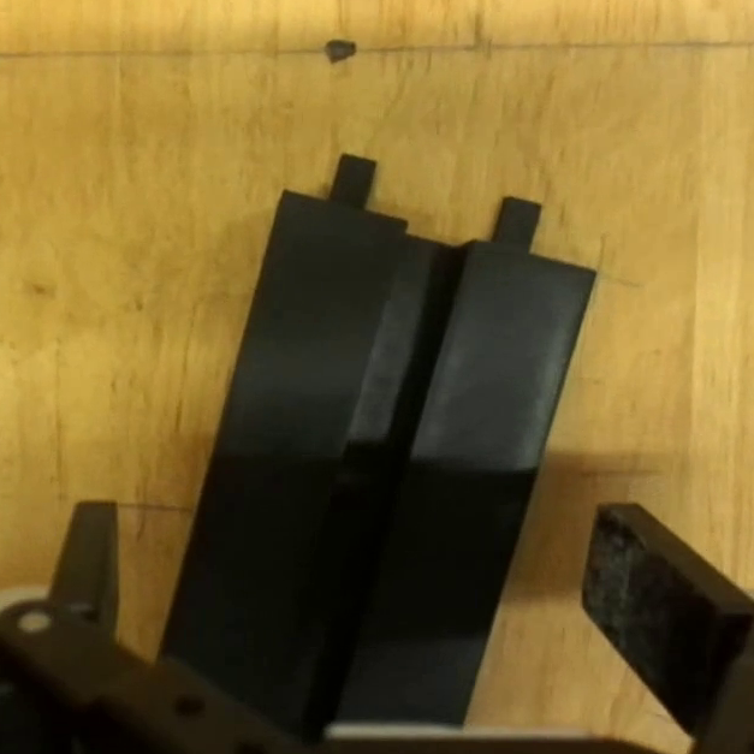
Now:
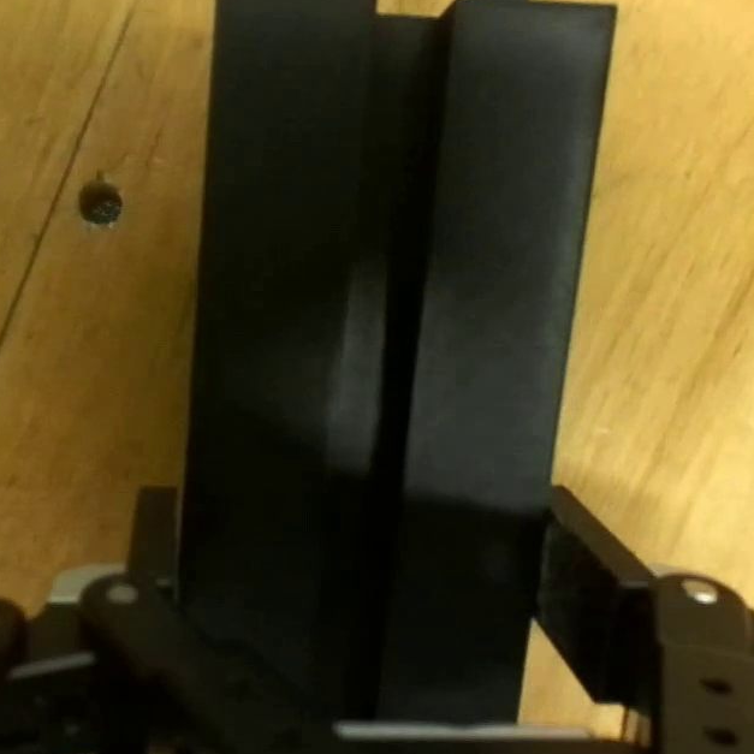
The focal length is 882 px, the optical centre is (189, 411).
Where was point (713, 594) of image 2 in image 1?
on the gripper
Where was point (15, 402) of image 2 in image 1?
out of view
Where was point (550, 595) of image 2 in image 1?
on the gripper
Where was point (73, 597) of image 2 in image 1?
on the gripper
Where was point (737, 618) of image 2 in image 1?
on the gripper
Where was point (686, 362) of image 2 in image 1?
out of view
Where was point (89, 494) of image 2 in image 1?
out of view
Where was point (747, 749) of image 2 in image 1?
on the gripper
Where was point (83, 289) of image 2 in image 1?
out of view
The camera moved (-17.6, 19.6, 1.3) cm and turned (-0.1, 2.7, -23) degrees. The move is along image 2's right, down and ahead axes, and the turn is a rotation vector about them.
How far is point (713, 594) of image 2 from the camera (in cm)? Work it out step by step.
In image 1: it moves with the camera, so can't triangulate
Estimated depth ~ 12.2 cm
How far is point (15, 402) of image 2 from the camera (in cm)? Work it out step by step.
In image 1: out of view, so can't triangulate
Estimated depth ~ 19.1 cm
